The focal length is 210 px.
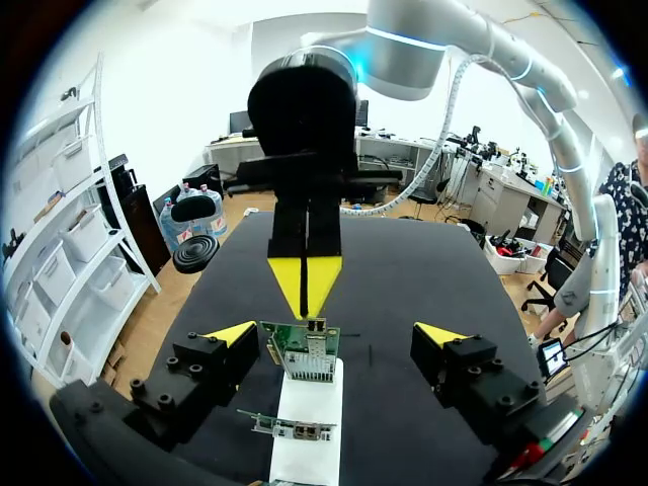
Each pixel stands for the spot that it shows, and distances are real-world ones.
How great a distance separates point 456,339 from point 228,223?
89.05 inches

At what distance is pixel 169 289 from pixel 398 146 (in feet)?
9.42

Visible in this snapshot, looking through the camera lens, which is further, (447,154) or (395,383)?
(447,154)

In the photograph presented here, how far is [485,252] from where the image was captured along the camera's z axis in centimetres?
151.9

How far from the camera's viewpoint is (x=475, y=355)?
60 millimetres

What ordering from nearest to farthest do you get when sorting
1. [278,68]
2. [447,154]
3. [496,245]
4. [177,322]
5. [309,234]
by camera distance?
1. [278,68]
2. [309,234]
3. [177,322]
4. [496,245]
5. [447,154]

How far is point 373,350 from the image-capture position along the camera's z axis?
291 millimetres

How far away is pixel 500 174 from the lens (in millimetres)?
1362

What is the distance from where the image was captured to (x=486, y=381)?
5.0 cm

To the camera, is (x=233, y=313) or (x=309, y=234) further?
(x=233, y=313)

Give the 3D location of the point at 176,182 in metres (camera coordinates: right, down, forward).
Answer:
(-1.747, -0.720, 1.816)

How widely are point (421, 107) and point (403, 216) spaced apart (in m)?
1.52

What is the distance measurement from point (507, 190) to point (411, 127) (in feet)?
5.18

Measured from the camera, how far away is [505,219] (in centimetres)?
143.7

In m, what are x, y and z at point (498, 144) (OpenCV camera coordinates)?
(2.347, -1.472, 2.087)

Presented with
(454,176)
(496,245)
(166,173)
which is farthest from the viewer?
(454,176)

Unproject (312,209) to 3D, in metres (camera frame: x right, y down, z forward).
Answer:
(-0.015, -0.026, 0.142)

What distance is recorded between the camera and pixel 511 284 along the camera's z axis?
4.488ft

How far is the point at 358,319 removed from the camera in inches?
13.27

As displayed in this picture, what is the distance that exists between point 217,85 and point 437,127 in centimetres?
303.8

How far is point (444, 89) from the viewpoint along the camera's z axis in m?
1.94

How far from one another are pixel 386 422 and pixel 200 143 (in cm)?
295.3

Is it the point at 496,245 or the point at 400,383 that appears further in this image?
the point at 496,245
